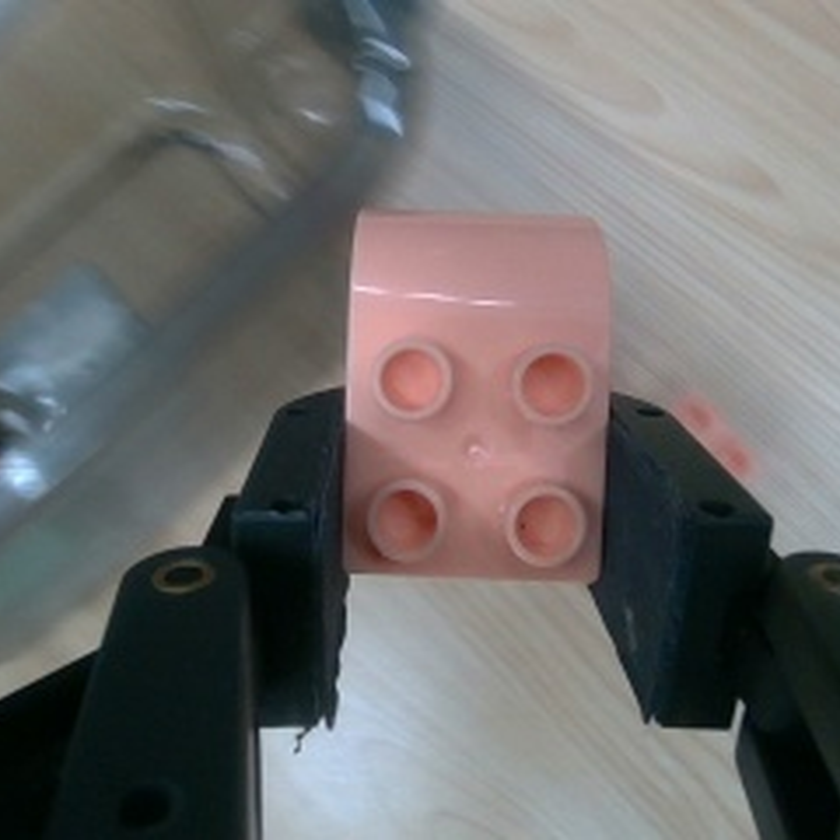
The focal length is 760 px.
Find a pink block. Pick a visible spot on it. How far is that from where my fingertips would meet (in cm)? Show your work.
Where the fingertips would meet: at (451, 463), depth ≈ 11.2 cm
Pink block: at (477, 355), depth ≈ 10.1 cm
Ahead = object depth - fingertip depth = 10.1 - 11.2 = -1.1 cm
Right of the fingertips ≈ 0.3 cm
Down from the fingertips ≈ -1.5 cm
Total distance = √(ahead² + right² + down²) = √((-1.1)² + 0.3² + (-1.5)²) = 1.9 cm
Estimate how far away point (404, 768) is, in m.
0.235
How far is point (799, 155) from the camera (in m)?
0.255
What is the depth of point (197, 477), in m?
0.259
